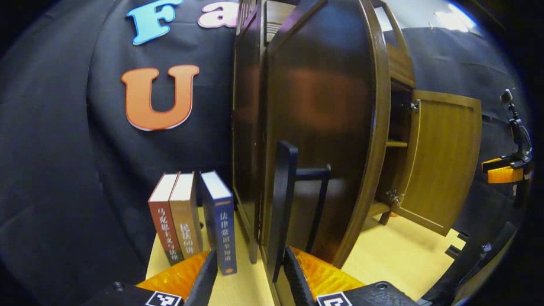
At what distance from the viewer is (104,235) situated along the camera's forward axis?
47.6 centimetres

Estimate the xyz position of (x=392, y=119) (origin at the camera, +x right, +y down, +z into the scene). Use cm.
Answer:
(46.5, -15.4, 61.5)

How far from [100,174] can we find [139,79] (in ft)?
1.59

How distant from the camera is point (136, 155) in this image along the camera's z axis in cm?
63.0

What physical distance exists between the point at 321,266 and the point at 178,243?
34.5 centimetres

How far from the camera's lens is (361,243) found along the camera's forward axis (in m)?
0.54

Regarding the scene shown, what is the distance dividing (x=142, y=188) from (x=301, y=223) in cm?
75.6

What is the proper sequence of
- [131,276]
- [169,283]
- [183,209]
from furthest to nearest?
[131,276]
[183,209]
[169,283]

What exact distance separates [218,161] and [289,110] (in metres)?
0.59

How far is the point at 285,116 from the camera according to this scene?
25.8 centimetres

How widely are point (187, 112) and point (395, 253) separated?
97.9 centimetres

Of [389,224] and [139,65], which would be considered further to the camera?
[389,224]

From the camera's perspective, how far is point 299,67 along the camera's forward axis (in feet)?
0.65

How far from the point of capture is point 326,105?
15.4 cm

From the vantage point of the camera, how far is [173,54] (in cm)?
61.7

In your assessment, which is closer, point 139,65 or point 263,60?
point 263,60

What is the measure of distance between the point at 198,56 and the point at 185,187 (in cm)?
63.9

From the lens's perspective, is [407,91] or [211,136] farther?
[211,136]

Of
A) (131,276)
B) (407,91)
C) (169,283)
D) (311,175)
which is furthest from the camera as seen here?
(131,276)

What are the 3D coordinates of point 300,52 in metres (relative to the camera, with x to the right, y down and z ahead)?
(0.035, -0.133, 0.190)

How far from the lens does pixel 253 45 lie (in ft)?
1.16

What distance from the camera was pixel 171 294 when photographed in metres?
0.06

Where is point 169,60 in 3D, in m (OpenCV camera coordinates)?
(-0.412, -0.450, 0.616)
